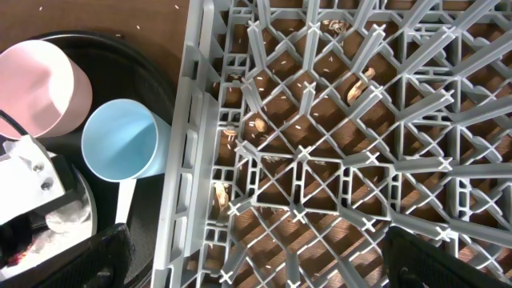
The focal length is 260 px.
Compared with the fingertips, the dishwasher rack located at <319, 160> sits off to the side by 71mm right.
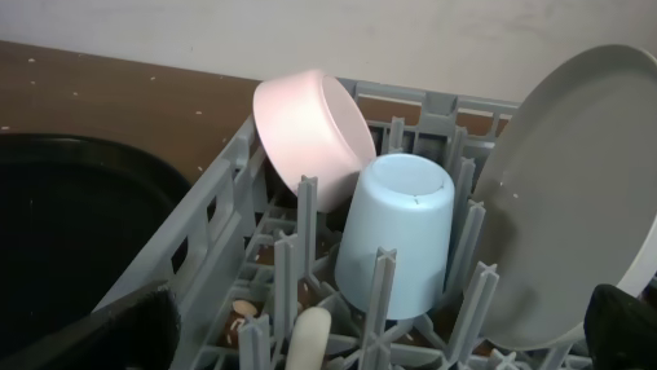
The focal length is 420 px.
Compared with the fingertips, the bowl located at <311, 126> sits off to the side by 46mm left.
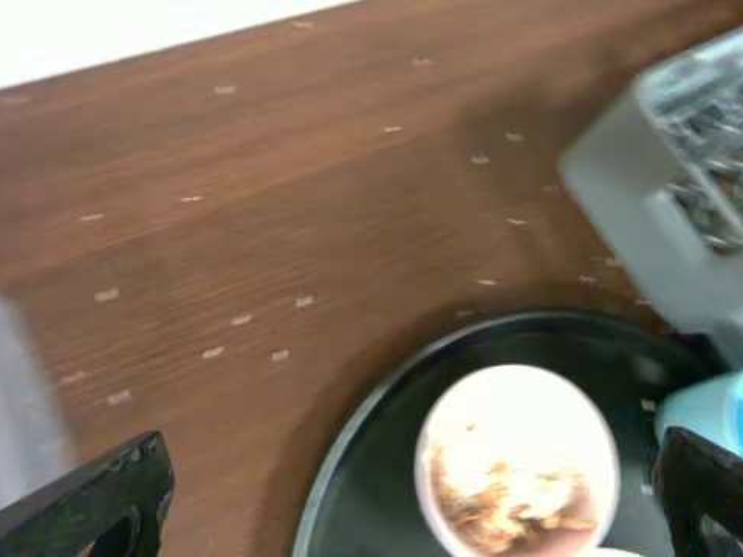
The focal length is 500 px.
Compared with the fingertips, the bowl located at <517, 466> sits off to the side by 64mm right.
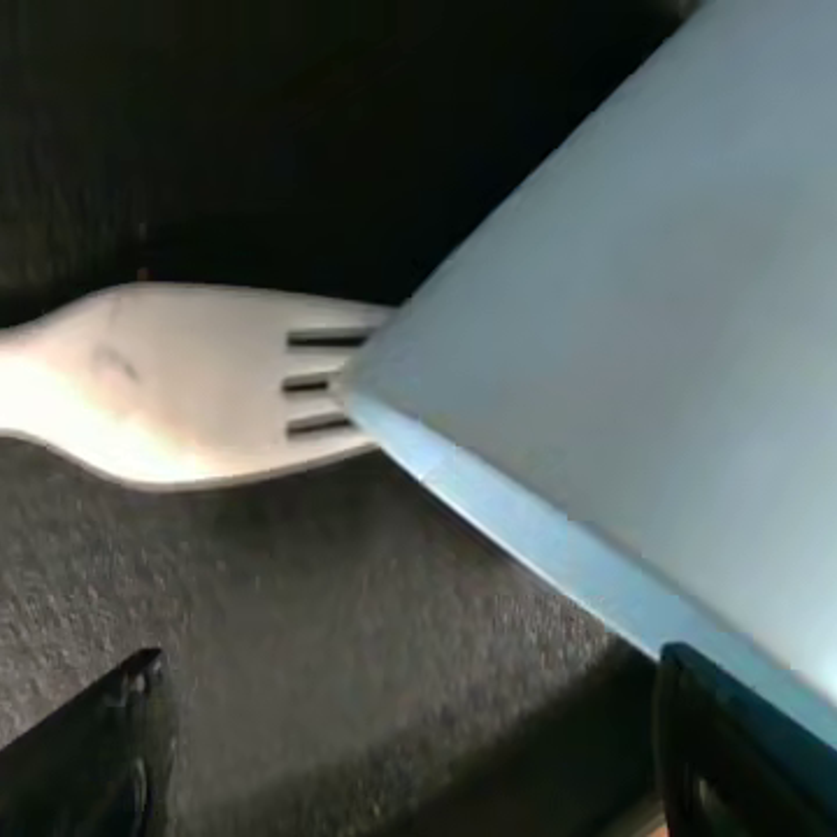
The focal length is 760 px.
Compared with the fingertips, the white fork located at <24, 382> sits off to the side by 50mm left.
